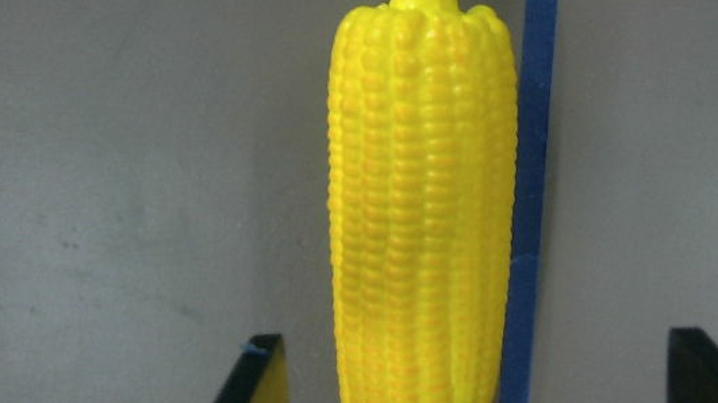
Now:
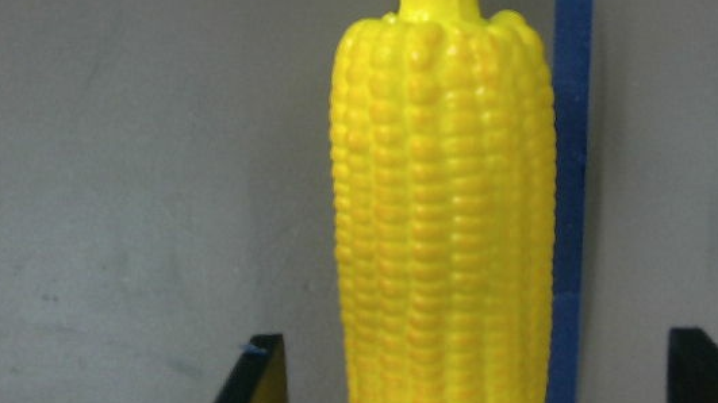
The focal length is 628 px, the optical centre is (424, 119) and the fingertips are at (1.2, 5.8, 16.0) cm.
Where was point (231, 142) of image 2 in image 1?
[240, 111]
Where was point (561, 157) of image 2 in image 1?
[523, 131]
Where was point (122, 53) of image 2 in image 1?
[148, 30]
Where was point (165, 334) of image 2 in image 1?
[172, 281]
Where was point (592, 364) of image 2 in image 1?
[547, 319]
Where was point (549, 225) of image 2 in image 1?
[509, 187]
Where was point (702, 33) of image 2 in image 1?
[649, 33]
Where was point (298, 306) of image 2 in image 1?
[291, 259]
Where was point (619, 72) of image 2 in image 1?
[577, 63]
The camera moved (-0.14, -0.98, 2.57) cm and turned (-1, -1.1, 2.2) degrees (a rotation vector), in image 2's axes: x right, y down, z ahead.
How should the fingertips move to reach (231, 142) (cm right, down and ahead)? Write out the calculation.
In image 1: (240, 111)
Lens distortion: small
Corrected for the turn = (240, 111) rotated by (1, 1.1, -2.2) degrees = (253, 107)
Parallax in y = 107 − 142 = -35 px
Pixels from centre = 107 − 119 = -12 px
Depth = (focal length × move down − pixels from centre × move ahead) ÷ parallax = (628 × (-0.98) − (-12) × 2.57) ÷ (-35) = (-615.44 − (-30.84)) ÷ (-35) = -584.6 ÷ (-35) = 16.7 cm
Right of the camera = (x − centre x) × depth ÷ focal length = (231 − 424) × 16.7 ÷ 628 = -5.1 cm
Down from the camera = (y − centre y) × depth ÷ focal length = (142 − 119) × 16.7 ÷ 628 = 0.6 cm
Offset = (right, down, depth) − fingertips = (-5.1, 0.6, 16.7) − (1.2, 5.8, 16.0) = (-6.3, -5.2, 0.7) cm
Between the fingers? no
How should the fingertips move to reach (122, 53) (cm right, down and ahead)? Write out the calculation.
In image 1: (148, 30)
Lens distortion: small
Corrected for the turn = (148, 30) rotated by (1, 1.1, -2.2) degrees = (158, 30)
Parallax in x = 158 − 122 = 36 px
Pixels from centre = 158 − 424 = -266 px
Depth = (focal length × move right − pixels from centre × move ahead) ÷ parallax = (628 × (-0.14) − (-266) × 2.57) ÷ 36 = (-87.92 − (-683.62)) ÷ 36 = 595.7 ÷ 36 = 16.5 cm
Right of the camera = (x − centre x) × depth ÷ focal length = (122 − 424) × 16.5 ÷ 628 = -7.9 cm
Down from the camera = (y − centre y) × depth ÷ focal length = (53 − 119) × 16.5 ÷ 628 = -1.7 cm
Offset = (right, down, depth) − fingertips = (-7.9, -1.7, 16.5) − (1.2, 5.8, 16.0) = (-9.1, -7.5, 0.5) cm
Between the fingers? no
